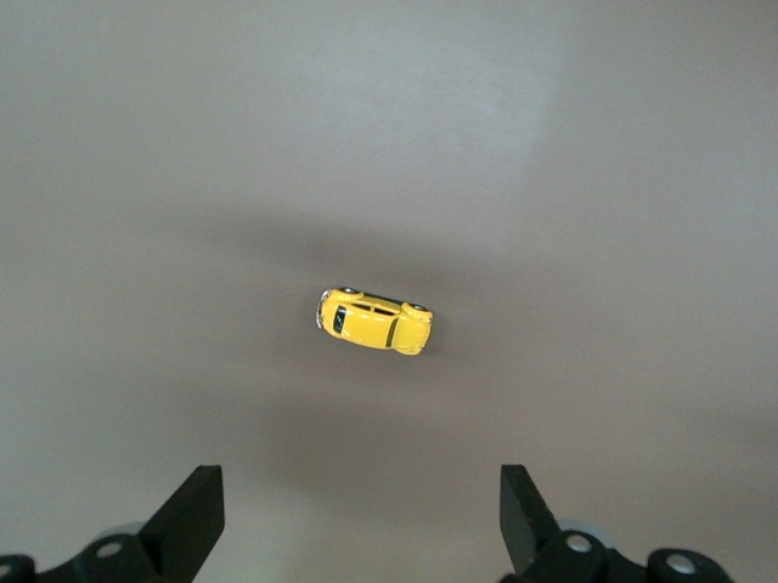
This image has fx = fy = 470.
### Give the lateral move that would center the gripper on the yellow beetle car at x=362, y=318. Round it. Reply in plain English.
My estimate is 2 centimetres to the left.

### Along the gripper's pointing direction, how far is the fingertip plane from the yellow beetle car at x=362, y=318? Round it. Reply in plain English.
27 centimetres in the pointing direction.

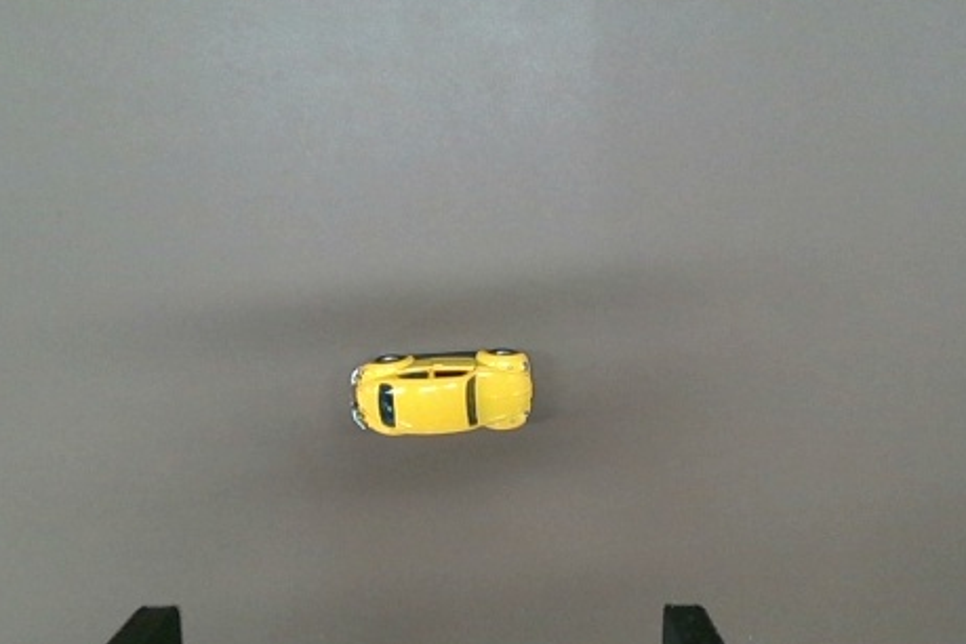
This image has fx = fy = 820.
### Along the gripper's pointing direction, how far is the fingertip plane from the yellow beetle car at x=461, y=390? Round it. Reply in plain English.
31 centimetres in the pointing direction.

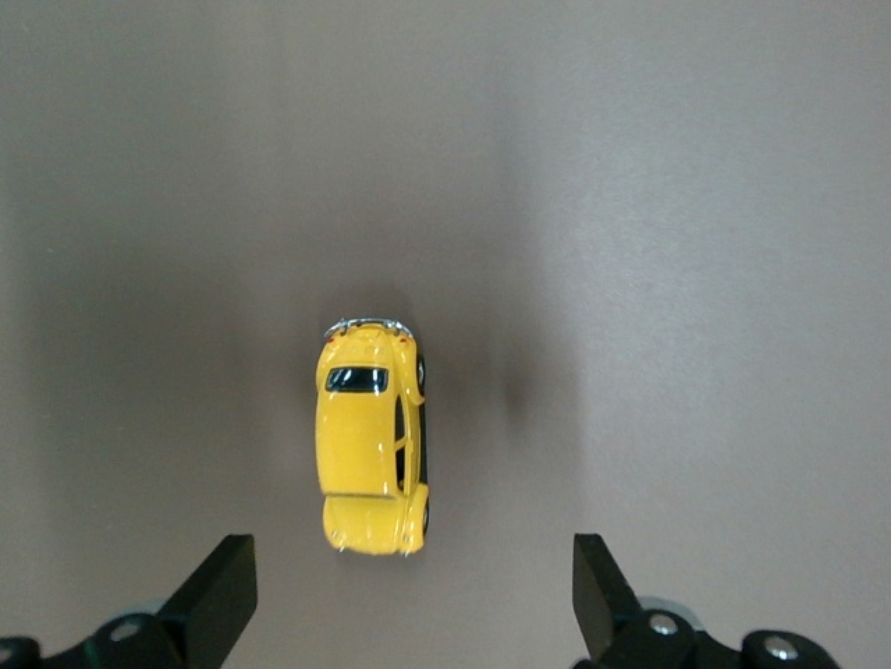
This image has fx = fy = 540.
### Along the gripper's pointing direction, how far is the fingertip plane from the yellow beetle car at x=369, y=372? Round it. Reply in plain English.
6 centimetres in the pointing direction.

